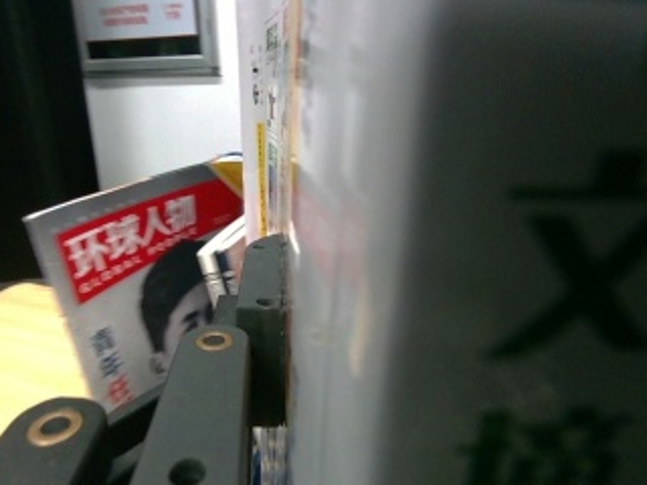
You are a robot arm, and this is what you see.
1. what is distance of the surface at (172, 106) to the camera
Measure in meters.
1.65m
2. Need depth of the surface at (15, 243) from the camera. Measure in meters.
1.62m
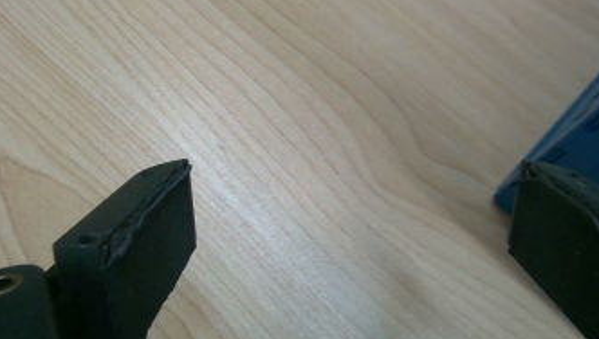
3. what is distance of the surface at (159, 139) to the camera
Measure in meters.
0.15m
4. Need depth of the surface at (489, 15) from the camera. Measure in meters.
0.20m
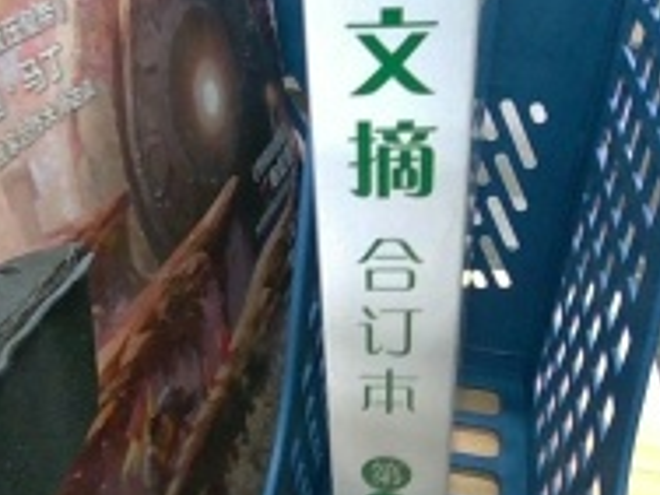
5. what is distance of the surface at (177, 191) to the camera
Measure in meters.
0.20m
6. Need depth of the surface at (444, 475) from the camera. Measure in meters.
0.11m
